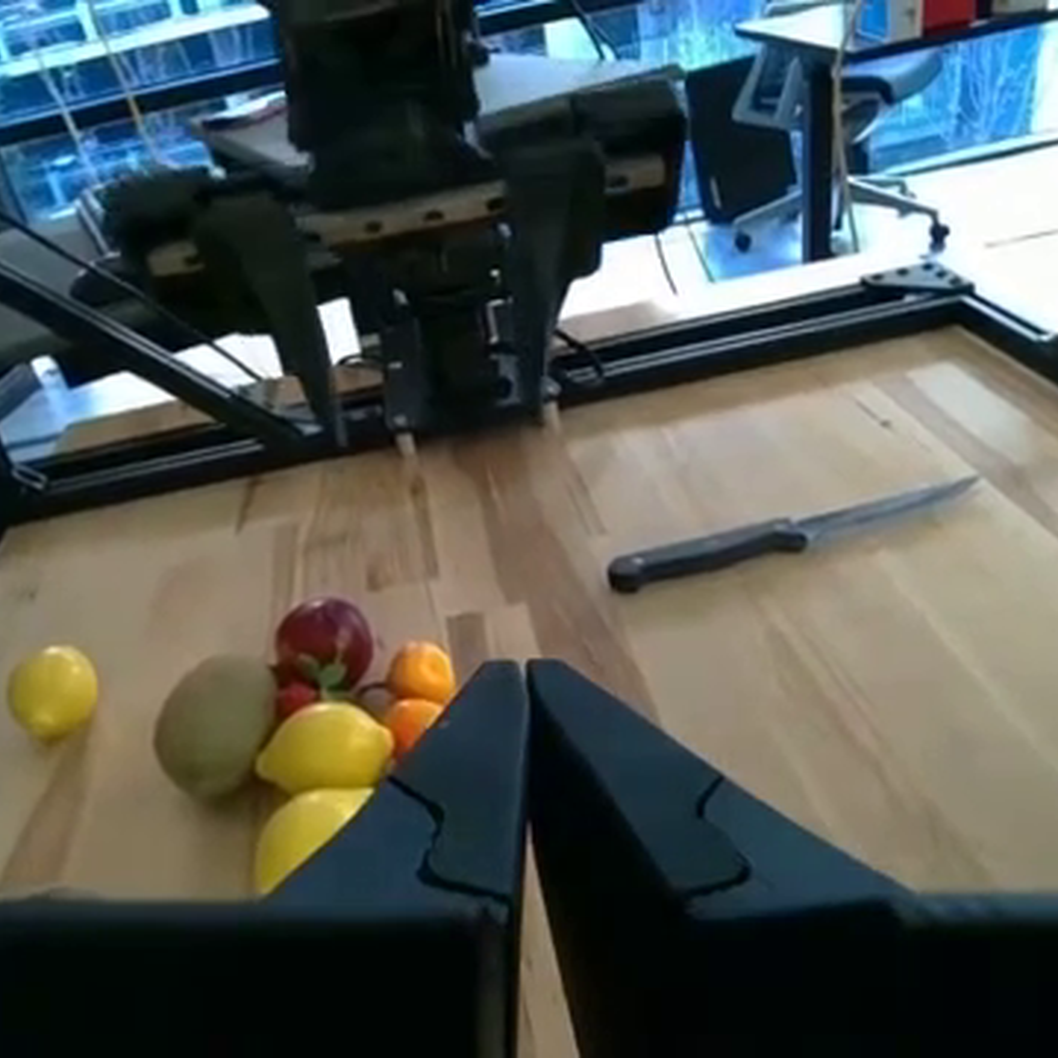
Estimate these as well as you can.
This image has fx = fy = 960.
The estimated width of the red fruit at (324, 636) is 0.046 metres.
